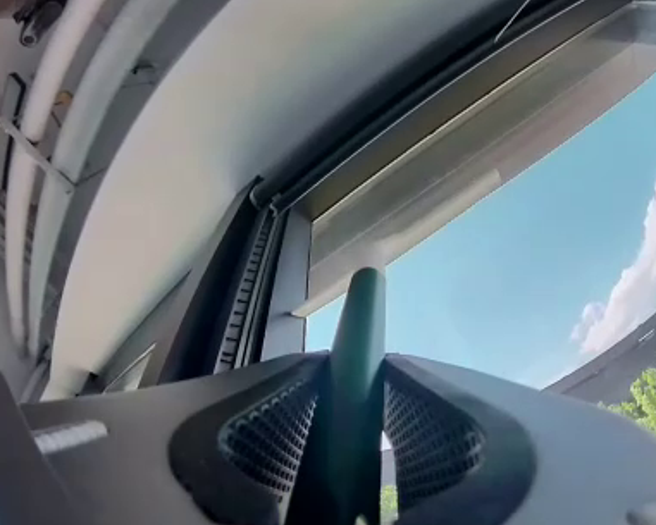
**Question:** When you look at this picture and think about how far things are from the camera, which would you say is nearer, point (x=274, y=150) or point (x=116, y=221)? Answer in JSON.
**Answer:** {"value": "point (x=274, y=150)"}

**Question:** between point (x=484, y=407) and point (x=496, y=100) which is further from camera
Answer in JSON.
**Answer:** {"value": "point (x=496, y=100)"}

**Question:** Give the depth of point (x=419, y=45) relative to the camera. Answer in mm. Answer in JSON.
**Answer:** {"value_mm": 327}

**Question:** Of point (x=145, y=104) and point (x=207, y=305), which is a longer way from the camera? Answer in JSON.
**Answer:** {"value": "point (x=145, y=104)"}

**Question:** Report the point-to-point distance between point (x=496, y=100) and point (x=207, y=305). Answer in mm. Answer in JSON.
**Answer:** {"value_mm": 498}

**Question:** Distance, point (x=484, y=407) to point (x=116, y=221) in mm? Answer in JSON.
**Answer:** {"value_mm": 768}

